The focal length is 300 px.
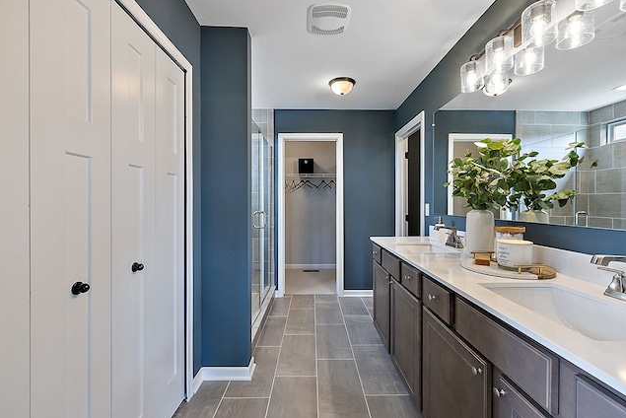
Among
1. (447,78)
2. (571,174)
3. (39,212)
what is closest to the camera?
(39,212)

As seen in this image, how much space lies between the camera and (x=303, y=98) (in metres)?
3.53

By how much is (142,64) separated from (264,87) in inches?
76.3

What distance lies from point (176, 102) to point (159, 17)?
0.41 meters

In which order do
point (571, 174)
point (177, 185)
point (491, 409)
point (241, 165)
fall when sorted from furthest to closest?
point (241, 165) → point (177, 185) → point (571, 174) → point (491, 409)

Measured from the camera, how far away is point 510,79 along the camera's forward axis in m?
1.76

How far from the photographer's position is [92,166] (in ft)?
3.46

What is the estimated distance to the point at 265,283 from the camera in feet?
11.9

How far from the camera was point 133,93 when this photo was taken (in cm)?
132

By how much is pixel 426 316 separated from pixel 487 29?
1798 mm

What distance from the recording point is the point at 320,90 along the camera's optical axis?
3281 mm

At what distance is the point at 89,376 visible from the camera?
1051 mm

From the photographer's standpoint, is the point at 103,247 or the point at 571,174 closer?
the point at 103,247

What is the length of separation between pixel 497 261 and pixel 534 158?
0.56 meters

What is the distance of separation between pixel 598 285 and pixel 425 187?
6.28 ft

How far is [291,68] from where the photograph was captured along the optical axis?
9.04 ft

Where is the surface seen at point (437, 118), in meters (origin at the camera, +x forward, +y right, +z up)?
(2.66, 1.09, 0.79)

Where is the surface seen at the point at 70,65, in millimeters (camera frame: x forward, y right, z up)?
(956, -762, 451)

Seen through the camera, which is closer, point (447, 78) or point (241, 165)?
point (241, 165)

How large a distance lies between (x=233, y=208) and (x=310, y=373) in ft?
4.28

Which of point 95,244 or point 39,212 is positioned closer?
point 39,212

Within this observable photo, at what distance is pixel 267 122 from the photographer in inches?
155

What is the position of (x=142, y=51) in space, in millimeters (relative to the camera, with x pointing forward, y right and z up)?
(1384, -775, 715)
